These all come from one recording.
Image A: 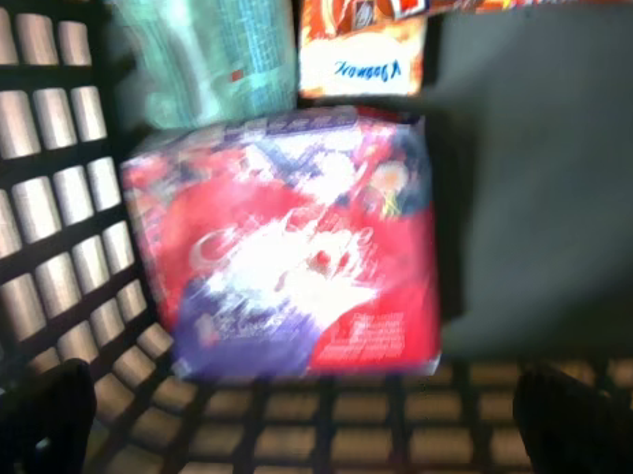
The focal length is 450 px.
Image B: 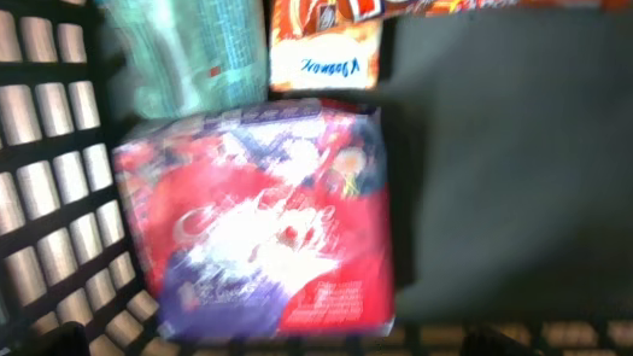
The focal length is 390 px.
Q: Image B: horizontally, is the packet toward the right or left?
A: left
